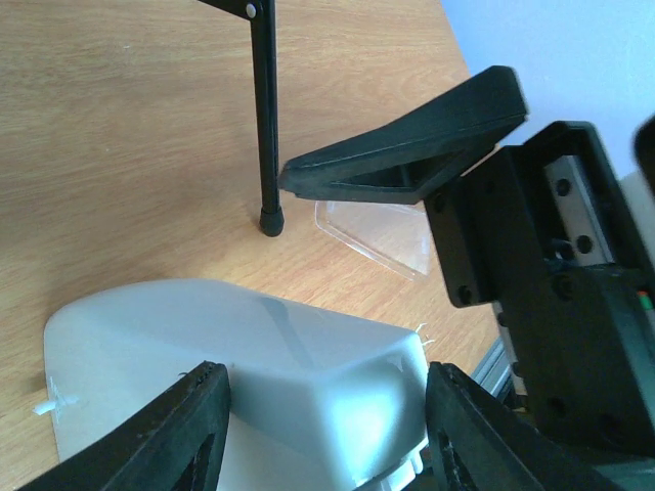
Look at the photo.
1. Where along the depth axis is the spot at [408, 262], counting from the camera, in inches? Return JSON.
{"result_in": 16.7}
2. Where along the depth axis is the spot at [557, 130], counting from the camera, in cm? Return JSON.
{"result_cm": 13.0}
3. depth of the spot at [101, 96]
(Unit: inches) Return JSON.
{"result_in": 10.2}
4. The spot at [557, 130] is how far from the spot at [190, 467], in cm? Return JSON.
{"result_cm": 14.0}
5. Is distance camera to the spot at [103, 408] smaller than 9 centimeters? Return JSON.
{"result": false}
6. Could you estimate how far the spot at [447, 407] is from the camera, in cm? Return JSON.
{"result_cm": 7.9}
